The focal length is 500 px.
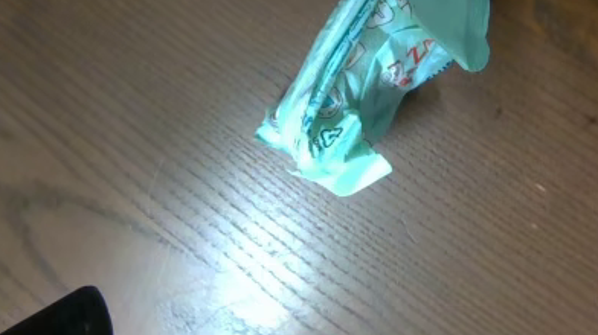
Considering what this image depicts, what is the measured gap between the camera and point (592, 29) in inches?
7.30

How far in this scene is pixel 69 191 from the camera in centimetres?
27.2

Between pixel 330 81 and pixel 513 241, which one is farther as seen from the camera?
pixel 513 241

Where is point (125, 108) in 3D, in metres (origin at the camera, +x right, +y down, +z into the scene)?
(-0.084, -0.029, 0.250)

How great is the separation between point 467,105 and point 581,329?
117mm

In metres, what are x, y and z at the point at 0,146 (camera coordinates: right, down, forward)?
(-0.157, -0.011, 0.276)

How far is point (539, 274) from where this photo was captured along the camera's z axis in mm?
217

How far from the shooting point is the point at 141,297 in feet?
0.912

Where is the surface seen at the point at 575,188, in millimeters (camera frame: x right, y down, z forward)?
(119, 9, 203)

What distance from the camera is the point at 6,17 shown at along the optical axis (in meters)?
0.254

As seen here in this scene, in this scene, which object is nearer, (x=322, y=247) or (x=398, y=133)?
(x=398, y=133)

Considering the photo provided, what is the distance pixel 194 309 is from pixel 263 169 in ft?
0.291

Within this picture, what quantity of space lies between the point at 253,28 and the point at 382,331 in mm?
158

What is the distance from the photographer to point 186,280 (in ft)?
0.878

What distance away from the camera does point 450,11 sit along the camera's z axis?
0.156m

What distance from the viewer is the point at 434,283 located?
23.2 cm

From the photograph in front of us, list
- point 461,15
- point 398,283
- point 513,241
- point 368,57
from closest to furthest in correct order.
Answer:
point 461,15, point 368,57, point 513,241, point 398,283

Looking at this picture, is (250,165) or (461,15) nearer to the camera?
(461,15)

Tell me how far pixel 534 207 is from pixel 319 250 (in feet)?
0.332

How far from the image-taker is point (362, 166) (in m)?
0.174

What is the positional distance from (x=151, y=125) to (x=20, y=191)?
3.52 inches

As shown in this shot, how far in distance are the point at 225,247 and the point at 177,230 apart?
0.026m

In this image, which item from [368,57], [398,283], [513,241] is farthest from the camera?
[398,283]
